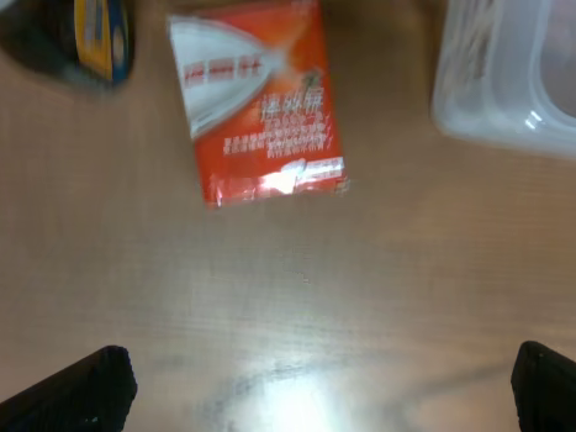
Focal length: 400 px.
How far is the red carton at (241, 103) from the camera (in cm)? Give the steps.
Actual size ~ 6.7 cm
Edges: (185, 112), (329, 90)
Size in pixels = sqrt((329 - 185)**2 + (112 - 90)**2) = 146 px
Distance from the camera = focal length * actual size / size in pixels = 400 * 6.7 / 146 = 18.4 cm
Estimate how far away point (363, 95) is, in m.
0.22
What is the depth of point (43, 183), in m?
0.21
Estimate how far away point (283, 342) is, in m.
0.23
